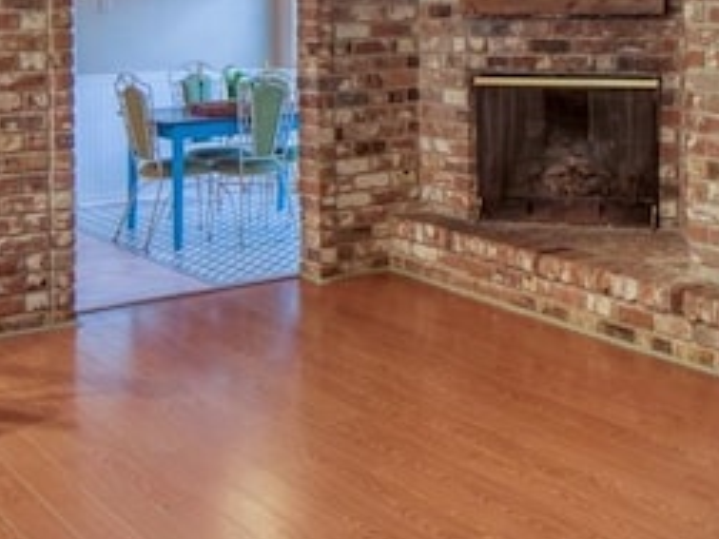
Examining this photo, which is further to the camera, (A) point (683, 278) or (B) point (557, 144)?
(B) point (557, 144)

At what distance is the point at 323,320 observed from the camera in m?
5.97

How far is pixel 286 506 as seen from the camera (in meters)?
3.81

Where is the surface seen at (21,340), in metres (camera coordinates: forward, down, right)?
(5.86, 0.31, -1.48)

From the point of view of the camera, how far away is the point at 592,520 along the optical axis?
11.8 ft

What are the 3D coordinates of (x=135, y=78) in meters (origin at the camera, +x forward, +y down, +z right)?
(9.64, -1.44, -1.65)

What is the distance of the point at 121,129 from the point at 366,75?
3437 millimetres

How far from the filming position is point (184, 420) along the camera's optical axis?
15.2 feet

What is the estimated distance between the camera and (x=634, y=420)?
14.5 ft

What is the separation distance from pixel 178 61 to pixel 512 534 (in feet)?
23.2

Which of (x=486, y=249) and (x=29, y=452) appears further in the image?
(x=486, y=249)

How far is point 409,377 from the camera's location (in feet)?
16.5

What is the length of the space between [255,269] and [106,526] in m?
3.57

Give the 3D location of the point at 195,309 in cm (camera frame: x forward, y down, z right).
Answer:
(628, 19, -78)

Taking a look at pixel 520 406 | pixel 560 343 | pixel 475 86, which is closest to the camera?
pixel 520 406

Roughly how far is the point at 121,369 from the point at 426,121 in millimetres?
2360

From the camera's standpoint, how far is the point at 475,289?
6.30m

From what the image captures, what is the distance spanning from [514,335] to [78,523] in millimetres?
2407

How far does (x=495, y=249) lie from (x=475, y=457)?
209cm

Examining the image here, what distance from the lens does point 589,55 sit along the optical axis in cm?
604

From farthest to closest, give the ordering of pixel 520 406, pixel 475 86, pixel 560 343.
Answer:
pixel 475 86, pixel 560 343, pixel 520 406

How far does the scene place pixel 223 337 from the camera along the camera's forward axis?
18.8ft
